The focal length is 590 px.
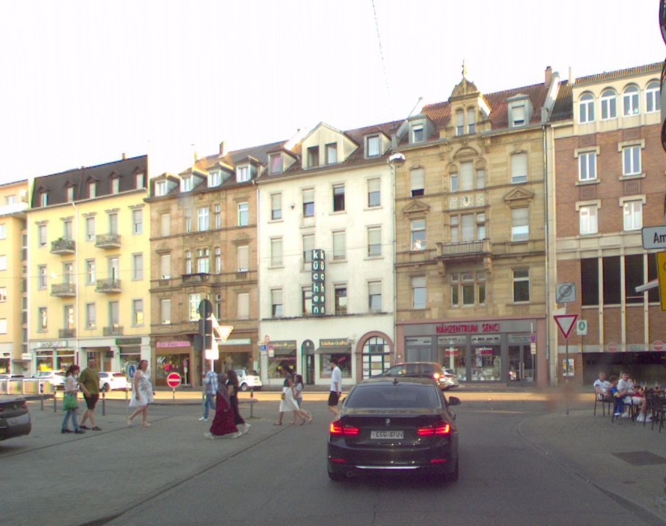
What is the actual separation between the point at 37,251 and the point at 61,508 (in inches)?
2369

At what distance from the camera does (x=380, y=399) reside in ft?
24.1

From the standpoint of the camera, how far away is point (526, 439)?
38.1 feet

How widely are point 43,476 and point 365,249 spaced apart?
35.2 meters

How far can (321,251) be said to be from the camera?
144ft

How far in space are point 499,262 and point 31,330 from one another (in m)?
46.1

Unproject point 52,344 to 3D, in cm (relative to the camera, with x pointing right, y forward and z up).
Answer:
(-2562, 5875, -788)

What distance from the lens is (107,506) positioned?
6903 millimetres

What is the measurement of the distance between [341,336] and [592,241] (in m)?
18.6

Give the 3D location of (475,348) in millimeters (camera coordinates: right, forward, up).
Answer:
(10491, 41107, -6065)

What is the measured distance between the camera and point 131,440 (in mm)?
13334

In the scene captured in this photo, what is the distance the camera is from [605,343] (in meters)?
33.7

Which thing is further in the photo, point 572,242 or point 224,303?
point 224,303

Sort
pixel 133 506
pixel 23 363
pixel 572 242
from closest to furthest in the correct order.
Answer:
pixel 133 506
pixel 572 242
pixel 23 363

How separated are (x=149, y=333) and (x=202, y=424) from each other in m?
38.5

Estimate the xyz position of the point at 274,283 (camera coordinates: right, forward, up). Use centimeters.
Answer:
(-416, 4690, -168)

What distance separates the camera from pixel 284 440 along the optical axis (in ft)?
42.0

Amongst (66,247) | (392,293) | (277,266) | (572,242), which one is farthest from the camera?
(66,247)

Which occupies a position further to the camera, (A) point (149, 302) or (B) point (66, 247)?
(B) point (66, 247)

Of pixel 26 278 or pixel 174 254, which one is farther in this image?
pixel 26 278

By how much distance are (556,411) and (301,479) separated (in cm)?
1289

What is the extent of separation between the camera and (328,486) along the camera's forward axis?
24.0 feet

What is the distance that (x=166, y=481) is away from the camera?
847cm
